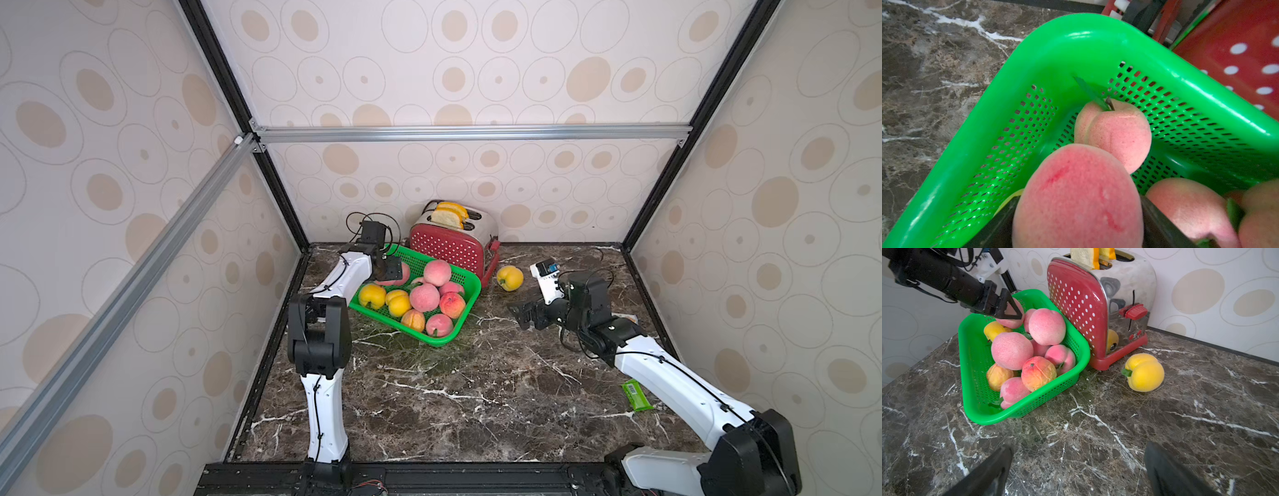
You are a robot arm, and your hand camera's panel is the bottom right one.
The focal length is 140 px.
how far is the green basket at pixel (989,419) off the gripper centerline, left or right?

left by 15.6 centimeters

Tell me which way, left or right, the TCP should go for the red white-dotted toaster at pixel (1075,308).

left

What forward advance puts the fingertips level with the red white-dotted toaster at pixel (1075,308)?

around 26.4 centimeters

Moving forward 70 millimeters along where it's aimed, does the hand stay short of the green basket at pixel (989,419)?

yes

